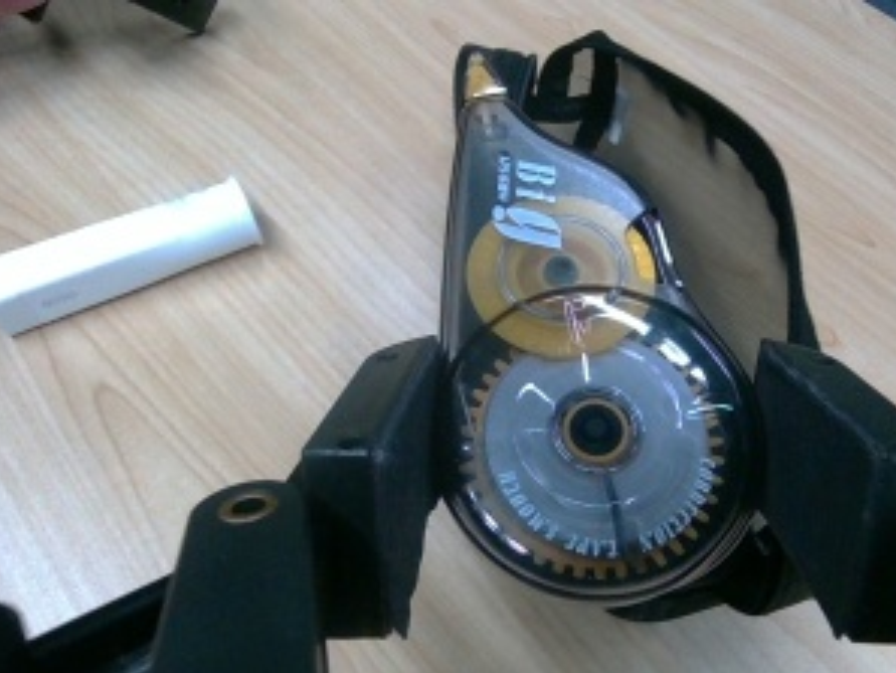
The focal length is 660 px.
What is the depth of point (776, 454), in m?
0.088
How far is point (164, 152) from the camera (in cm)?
27.1
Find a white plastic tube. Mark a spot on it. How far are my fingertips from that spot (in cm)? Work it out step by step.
Where the fingertips would meet: at (581, 399), depth: about 11.2 cm
White plastic tube: at (40, 282), depth: about 21.1 cm
Forward = object depth - fingertip depth = 21.1 - 11.2 = 9.9 cm
Right of the fingertips: about -16.8 cm
Down from the fingertips: about -3.2 cm
Straight-line distance = sqrt(forward^2 + right^2 + down^2) = sqrt(9.9^2 + (-16.8)^2 + (-3.2)^2) = 19.8 cm
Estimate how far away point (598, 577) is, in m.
0.087
